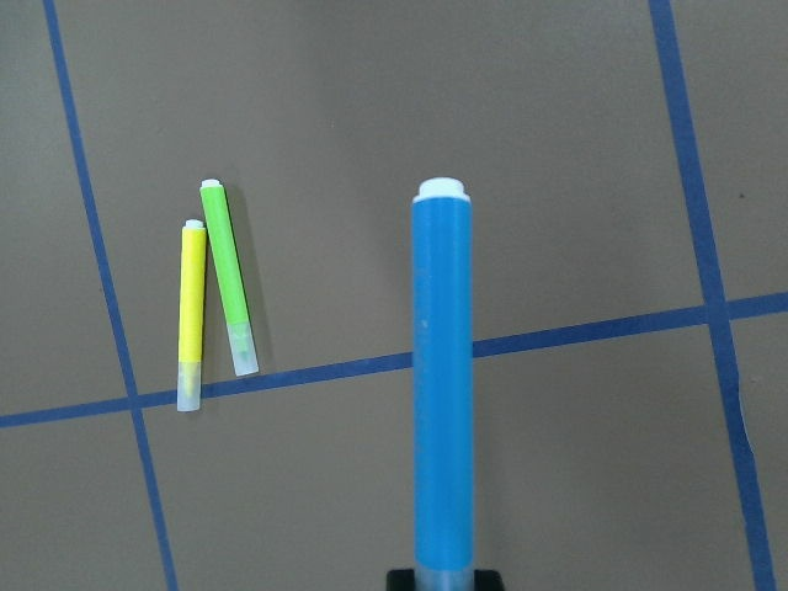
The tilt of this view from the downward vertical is 19 degrees.
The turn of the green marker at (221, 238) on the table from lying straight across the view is 79 degrees.
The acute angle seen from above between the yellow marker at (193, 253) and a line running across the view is 85 degrees.
